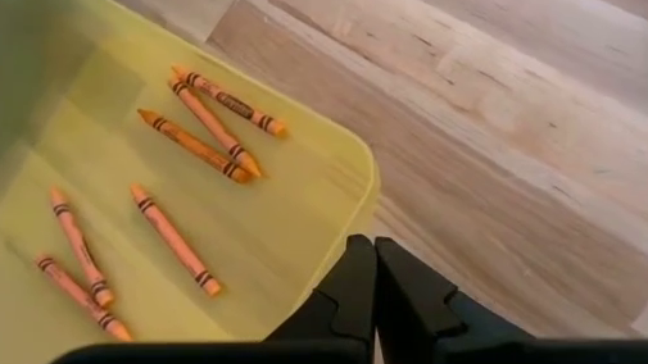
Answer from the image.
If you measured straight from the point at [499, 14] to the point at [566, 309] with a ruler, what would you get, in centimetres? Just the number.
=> 15.8
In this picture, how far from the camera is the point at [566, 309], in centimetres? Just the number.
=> 19.4
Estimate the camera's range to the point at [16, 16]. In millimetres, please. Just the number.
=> 258
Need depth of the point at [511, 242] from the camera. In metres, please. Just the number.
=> 0.206
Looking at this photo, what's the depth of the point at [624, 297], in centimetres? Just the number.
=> 18.8
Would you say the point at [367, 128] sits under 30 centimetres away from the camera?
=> yes
